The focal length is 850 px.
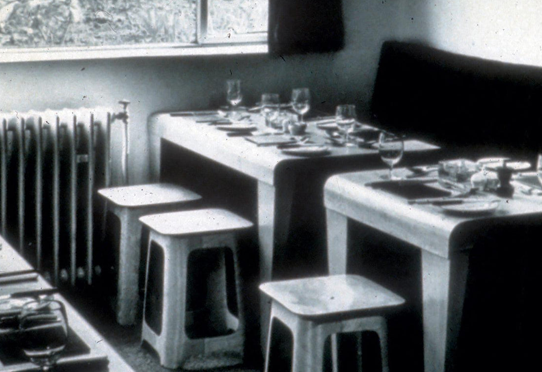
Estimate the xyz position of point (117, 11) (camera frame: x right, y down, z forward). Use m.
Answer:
(-0.71, -0.81, 3.94)

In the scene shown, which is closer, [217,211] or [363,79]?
[217,211]

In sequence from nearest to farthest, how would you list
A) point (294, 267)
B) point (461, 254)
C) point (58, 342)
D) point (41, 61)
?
point (58, 342)
point (461, 254)
point (294, 267)
point (41, 61)

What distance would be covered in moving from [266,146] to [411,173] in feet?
2.19

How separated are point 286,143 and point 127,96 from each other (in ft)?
3.51

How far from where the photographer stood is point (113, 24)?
395 centimetres

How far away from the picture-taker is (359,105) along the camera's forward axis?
461 centimetres

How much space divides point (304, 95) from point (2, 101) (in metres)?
1.32

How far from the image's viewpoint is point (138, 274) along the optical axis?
11.4ft

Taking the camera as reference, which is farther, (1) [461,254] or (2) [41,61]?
(2) [41,61]

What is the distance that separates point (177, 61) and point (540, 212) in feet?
7.30

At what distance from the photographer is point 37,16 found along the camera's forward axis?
12.4 ft

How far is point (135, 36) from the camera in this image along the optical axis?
158 inches

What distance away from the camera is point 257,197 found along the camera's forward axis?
12.7ft

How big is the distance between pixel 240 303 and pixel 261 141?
0.64 meters

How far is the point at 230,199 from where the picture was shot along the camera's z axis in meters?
4.03

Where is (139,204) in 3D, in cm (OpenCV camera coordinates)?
(-52, 7, 335)

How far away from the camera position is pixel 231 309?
136 inches

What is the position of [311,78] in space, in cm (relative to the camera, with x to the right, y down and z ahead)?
(21, -56, 446)

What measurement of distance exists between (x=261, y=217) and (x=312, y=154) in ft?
0.98

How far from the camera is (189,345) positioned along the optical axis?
9.96ft

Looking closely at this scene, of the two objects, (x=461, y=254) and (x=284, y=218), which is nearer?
(x=461, y=254)

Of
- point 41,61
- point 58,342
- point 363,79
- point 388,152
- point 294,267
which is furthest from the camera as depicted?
point 363,79
